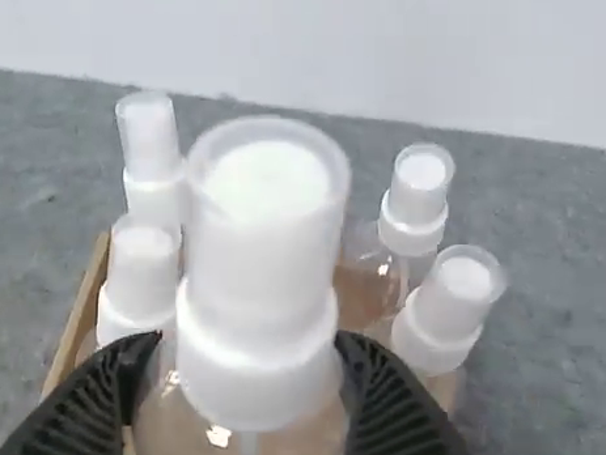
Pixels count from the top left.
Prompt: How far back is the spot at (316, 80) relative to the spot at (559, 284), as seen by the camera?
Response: by 6.7 centimetres

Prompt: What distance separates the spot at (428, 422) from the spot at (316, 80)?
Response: They're about 41.6 centimetres apart.

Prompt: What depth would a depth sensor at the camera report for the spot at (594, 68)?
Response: 47.1 centimetres from the camera.

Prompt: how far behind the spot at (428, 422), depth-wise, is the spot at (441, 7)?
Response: Roughly 34.2 centimetres.

